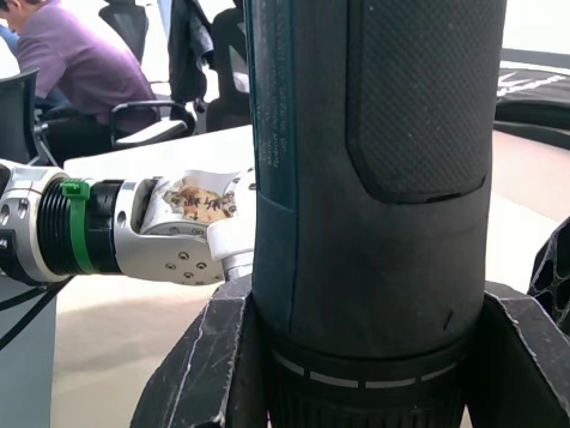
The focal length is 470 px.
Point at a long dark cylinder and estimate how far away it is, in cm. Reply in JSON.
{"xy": [374, 44], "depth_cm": 5.7}
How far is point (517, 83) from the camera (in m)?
0.752
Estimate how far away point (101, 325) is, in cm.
30.2
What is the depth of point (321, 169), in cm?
6.2
